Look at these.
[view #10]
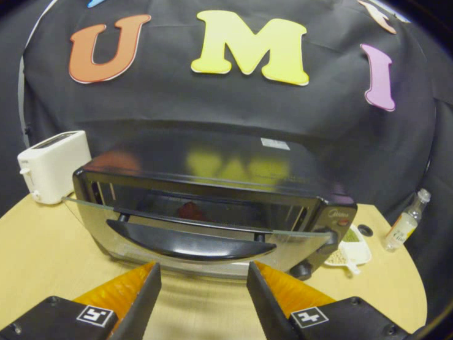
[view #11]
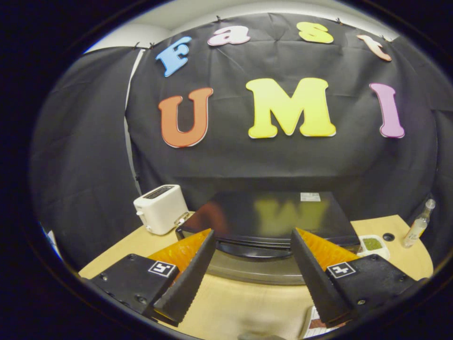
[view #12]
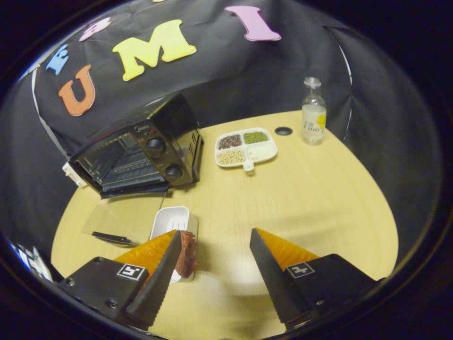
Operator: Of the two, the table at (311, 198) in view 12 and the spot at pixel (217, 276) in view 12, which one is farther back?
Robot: the table at (311, 198) in view 12
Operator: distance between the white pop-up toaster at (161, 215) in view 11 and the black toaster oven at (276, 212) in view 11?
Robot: 43 cm
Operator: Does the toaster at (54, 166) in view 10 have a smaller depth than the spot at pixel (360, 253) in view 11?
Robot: no
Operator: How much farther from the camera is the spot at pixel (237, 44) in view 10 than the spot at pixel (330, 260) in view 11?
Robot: 42 cm
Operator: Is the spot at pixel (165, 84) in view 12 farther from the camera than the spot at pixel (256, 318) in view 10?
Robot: yes
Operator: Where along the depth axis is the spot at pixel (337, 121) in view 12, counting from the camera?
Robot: 64 cm
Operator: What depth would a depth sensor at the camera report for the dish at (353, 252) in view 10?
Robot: 33 cm
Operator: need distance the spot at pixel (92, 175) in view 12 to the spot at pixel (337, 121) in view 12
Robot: 114 cm
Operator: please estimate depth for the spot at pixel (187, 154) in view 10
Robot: 26 cm
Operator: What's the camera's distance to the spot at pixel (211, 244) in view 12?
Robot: 23 cm
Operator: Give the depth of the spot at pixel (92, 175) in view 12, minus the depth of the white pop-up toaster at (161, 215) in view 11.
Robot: -19 cm
